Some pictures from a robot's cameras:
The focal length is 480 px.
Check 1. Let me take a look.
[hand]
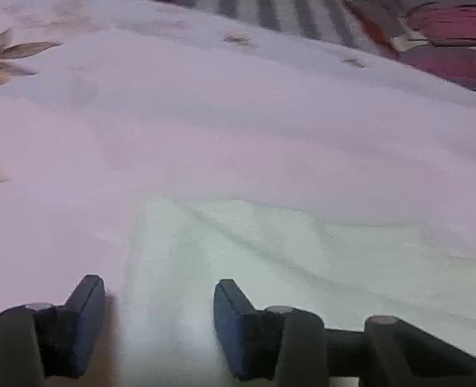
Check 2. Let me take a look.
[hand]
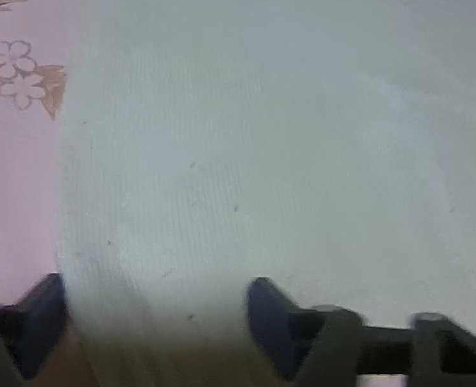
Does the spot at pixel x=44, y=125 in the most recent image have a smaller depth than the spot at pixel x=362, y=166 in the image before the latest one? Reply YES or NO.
YES.

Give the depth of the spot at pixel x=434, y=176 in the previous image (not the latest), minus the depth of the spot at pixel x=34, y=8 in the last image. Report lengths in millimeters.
85 mm.

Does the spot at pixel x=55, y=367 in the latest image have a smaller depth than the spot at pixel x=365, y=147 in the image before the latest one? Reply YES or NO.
YES.

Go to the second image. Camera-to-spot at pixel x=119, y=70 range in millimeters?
192 mm.

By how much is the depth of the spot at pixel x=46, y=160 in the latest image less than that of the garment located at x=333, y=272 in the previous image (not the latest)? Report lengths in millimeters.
48 mm.

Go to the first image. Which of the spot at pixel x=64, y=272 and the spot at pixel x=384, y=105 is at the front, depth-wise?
The spot at pixel x=64, y=272.

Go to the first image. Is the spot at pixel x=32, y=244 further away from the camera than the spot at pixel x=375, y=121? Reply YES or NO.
NO.

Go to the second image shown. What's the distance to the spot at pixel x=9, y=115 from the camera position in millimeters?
162 mm.

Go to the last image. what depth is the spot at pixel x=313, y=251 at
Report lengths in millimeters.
175 mm.

